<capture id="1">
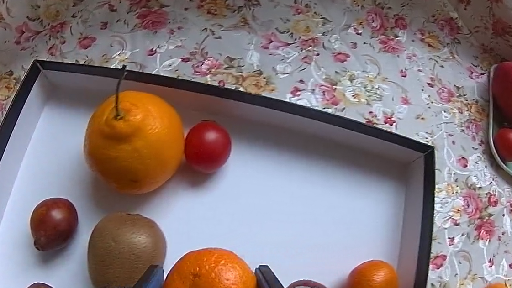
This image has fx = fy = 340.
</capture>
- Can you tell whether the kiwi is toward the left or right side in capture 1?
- Left
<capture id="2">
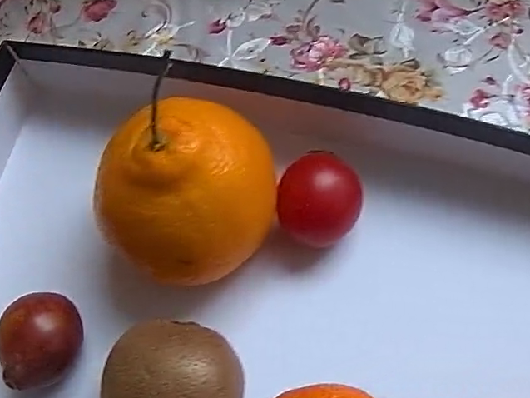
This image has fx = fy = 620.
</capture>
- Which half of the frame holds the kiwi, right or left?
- Left
